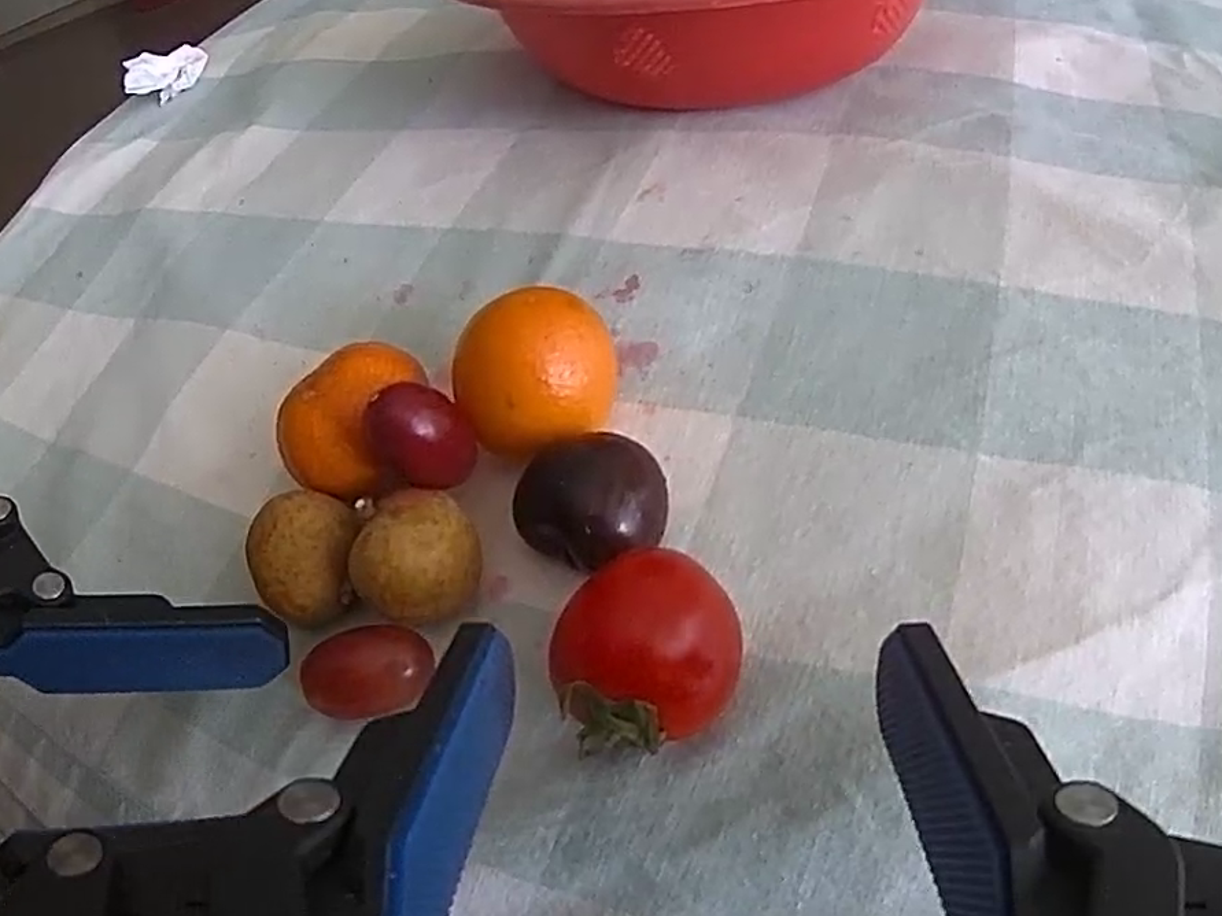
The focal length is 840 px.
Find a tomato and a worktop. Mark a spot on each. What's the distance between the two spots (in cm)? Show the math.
Tomato: at (645, 642), depth ≈ 12.8 cm
Worktop: at (1166, 368), depth ≈ 17.6 cm
Offset across the image ≈ 12.9 cm
Depth offset = 17.6 - 12.8 = 4.8 cm
Straight-line distance = sqrt(offset across the image^2 + depth offset^2) = sqrt(12.9^2 + 4.8^2) = 13.8 cm
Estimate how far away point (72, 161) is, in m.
0.339
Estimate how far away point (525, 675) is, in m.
0.154
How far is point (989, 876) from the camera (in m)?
0.069
